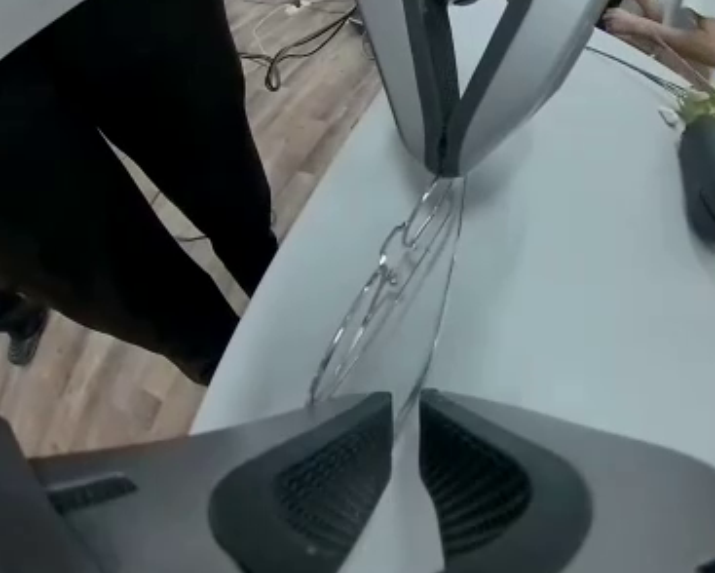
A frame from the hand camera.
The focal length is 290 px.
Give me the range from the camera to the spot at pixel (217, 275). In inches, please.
It's about 36.1 in away.
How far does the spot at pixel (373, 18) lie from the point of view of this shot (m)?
Maybe 0.087 m.
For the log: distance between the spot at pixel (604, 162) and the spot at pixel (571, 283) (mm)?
Looks like 126 mm.
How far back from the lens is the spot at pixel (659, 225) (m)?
0.151 m or so.
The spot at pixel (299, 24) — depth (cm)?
It's roughly 154.9 cm from the lens.
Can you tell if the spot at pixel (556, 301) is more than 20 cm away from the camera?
No
